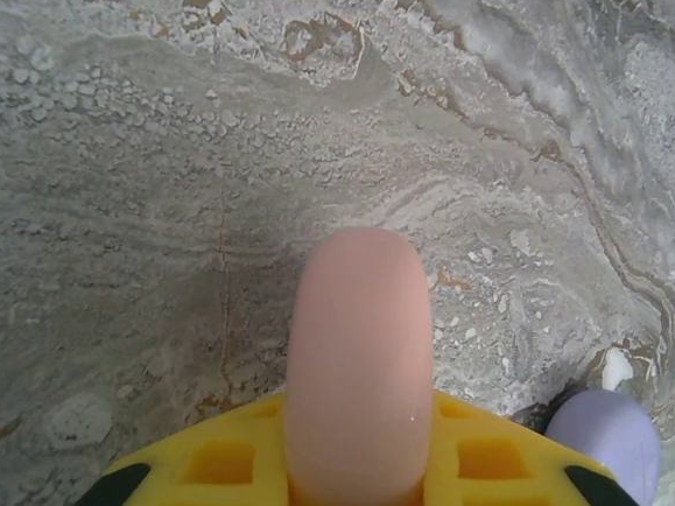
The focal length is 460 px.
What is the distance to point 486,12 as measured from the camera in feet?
0.440

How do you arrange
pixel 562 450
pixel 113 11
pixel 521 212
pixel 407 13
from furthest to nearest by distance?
pixel 521 212
pixel 407 13
pixel 113 11
pixel 562 450

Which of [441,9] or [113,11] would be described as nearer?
[113,11]

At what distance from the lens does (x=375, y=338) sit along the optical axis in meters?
0.059

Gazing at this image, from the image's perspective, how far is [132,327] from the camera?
89mm

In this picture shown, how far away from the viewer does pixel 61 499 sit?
0.276ft

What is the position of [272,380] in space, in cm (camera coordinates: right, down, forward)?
(-1.5, 2.9, 10.4)

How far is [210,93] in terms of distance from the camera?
9.5cm

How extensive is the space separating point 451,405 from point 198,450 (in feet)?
0.137

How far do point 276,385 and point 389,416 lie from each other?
0.053 meters

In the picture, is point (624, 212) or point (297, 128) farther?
point (624, 212)

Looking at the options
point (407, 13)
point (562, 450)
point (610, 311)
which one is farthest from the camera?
point (610, 311)

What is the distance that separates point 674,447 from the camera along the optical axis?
0.200 meters

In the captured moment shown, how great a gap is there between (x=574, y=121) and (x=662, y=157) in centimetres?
6.4

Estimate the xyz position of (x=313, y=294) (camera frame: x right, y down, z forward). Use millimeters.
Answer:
(-3, 6, 64)

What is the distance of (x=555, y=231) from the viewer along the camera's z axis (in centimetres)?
15.3

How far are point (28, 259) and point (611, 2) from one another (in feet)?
0.666

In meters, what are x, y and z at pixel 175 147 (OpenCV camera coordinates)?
(-0.032, -0.021, 0.092)

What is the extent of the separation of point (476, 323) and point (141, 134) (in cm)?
10.2

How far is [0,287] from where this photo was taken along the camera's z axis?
79 millimetres

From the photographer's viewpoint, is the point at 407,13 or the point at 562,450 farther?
the point at 407,13

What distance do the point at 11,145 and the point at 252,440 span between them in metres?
0.064

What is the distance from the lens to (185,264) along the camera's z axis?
94 millimetres
